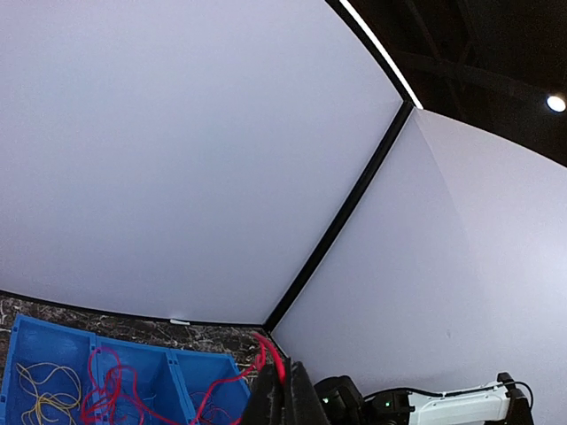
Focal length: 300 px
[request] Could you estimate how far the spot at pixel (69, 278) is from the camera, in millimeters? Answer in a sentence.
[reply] The spot at pixel (69, 278) sits 591 mm from the camera.
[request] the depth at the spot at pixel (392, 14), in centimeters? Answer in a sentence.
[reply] Seen from the camera, the spot at pixel (392, 14) lies at a depth of 242.9 cm.
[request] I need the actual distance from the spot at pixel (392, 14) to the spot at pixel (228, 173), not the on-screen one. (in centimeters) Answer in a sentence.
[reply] The distance of the spot at pixel (392, 14) from the spot at pixel (228, 173) is about 284.9 cm.
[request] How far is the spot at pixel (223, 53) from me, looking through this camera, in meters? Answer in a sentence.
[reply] Relative to the camera, the spot at pixel (223, 53) sits at a depth of 0.565 m.
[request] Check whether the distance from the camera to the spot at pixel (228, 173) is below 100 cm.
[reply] yes
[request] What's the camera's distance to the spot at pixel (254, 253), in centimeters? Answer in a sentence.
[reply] Along the camera's viewing axis, the spot at pixel (254, 253) is 88.8 cm out.
